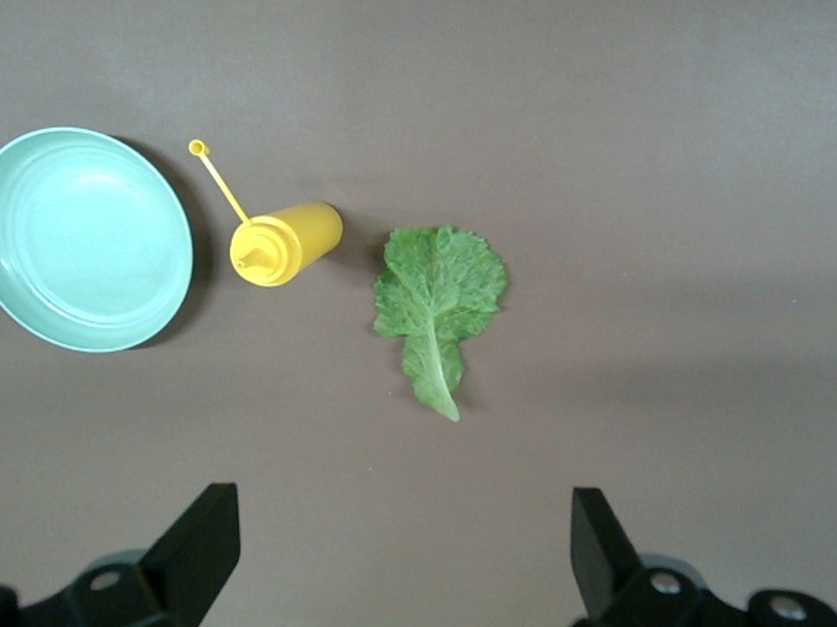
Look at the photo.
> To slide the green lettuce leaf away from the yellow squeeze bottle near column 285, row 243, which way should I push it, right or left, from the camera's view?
right
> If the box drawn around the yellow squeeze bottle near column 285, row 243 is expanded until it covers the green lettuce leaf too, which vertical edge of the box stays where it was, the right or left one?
left
